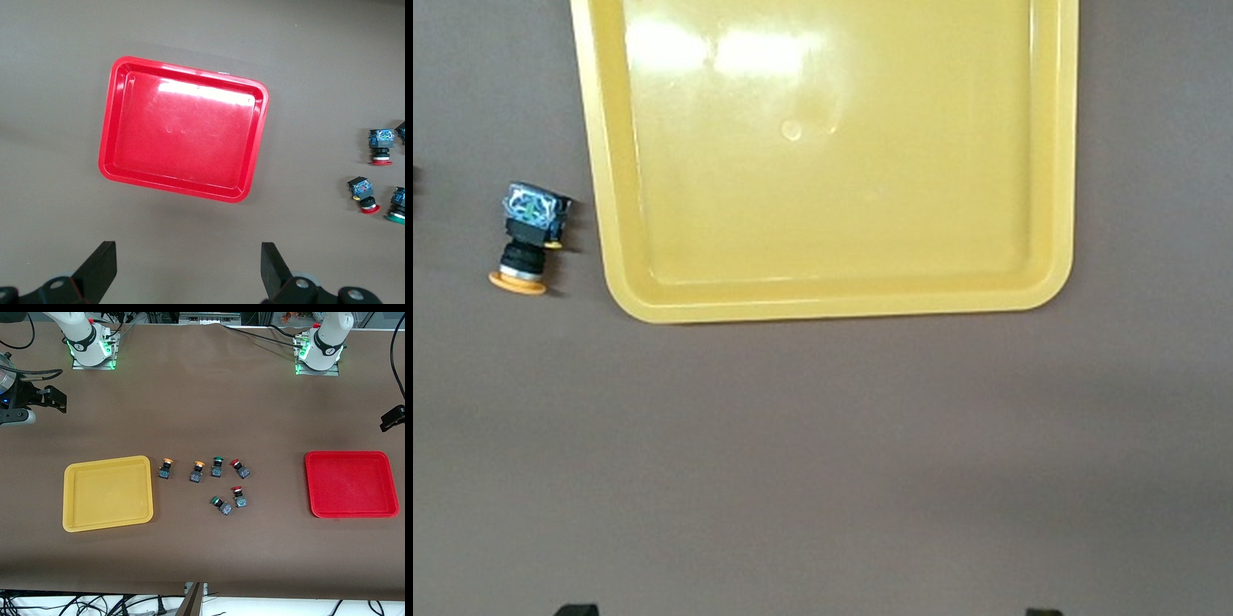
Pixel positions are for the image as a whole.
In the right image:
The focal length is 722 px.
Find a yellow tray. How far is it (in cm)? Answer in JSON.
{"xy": [826, 295], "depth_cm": 52.2}
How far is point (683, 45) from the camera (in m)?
0.504
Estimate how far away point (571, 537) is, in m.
0.602
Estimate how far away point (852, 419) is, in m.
0.568
